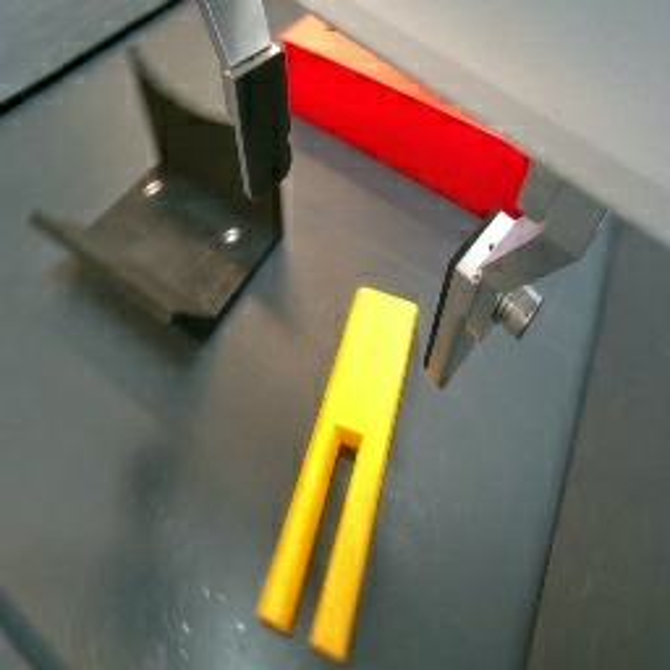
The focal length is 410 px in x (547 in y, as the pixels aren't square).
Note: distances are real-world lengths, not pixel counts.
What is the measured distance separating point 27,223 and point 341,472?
0.899 ft

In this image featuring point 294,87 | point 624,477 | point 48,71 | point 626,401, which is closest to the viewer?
point 624,477

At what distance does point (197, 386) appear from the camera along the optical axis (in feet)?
0.783

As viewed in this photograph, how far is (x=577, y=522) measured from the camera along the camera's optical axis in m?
0.189

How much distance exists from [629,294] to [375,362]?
0.164 metres

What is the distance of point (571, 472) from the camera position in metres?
0.206

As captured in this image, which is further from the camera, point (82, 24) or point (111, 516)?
point (82, 24)

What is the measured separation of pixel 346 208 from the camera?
31.3 cm

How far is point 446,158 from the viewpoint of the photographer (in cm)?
30.3

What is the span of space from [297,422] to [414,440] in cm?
6.5

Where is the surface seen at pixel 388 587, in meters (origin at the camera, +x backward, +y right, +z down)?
(-0.190, 0.029, 0.088)

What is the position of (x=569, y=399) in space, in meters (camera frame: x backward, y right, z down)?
(-0.237, 0.142, 0.028)

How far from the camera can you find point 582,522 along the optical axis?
0.187 metres

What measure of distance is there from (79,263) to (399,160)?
0.806 feet

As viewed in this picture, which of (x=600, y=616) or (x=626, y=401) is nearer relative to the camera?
(x=600, y=616)

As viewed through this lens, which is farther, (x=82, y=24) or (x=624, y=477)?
(x=82, y=24)

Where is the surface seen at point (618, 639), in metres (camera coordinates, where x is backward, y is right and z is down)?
(-0.152, 0.110, 0.086)

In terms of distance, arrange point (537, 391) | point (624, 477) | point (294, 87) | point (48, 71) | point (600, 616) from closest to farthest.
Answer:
point (600, 616), point (624, 477), point (537, 391), point (294, 87), point (48, 71)

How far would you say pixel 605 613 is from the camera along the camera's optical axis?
160 mm

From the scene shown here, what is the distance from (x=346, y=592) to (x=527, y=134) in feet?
0.511

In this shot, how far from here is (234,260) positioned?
0.277 meters

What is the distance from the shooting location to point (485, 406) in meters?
0.234

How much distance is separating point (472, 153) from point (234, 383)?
0.203 m
